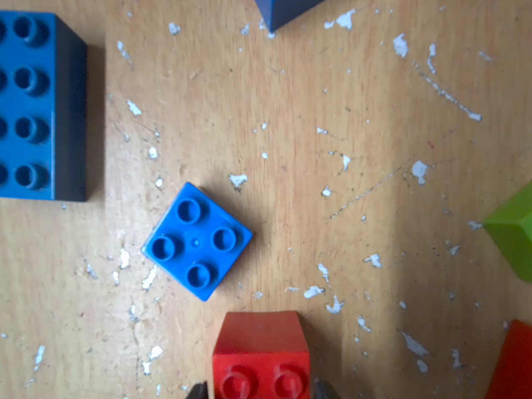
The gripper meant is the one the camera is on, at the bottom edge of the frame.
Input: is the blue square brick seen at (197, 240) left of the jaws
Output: yes
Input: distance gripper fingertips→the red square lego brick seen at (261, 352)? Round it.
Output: Looks like 2 centimeters.
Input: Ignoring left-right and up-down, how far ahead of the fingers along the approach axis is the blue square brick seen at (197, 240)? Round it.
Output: Looks like 3 centimeters.
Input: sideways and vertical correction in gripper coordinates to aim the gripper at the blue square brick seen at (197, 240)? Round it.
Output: Go 2 centimeters left and 4 centimeters up.
